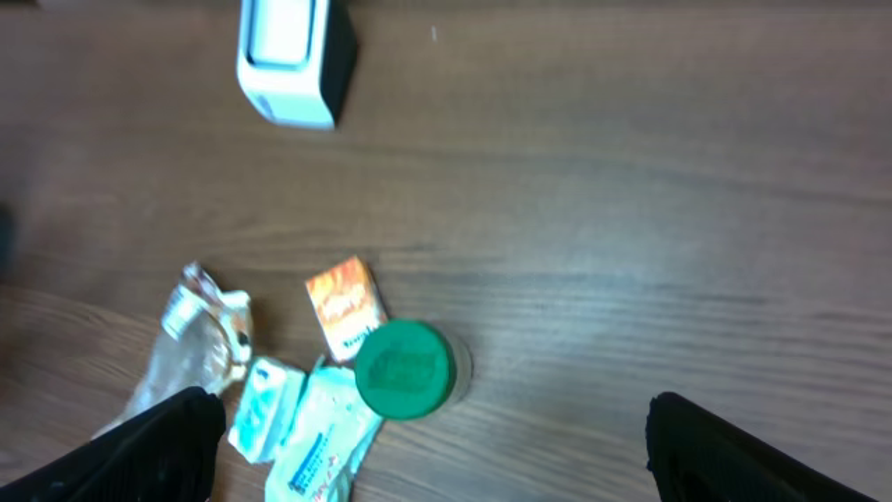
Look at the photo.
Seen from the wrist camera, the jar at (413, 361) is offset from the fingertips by 0.8 inches left.
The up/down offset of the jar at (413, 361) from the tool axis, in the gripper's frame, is 4.7 inches down.
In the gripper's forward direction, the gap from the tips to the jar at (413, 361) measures 6.6 inches.
